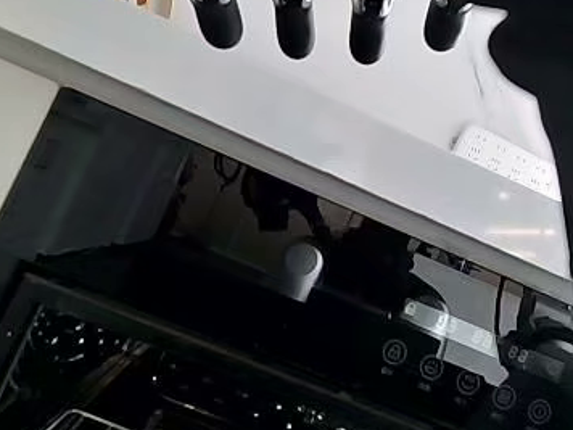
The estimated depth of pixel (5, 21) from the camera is 27.4cm.
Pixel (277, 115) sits 26.7cm from the camera.
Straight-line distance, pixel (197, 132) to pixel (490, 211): 16.4cm.
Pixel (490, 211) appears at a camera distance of 25.8cm.
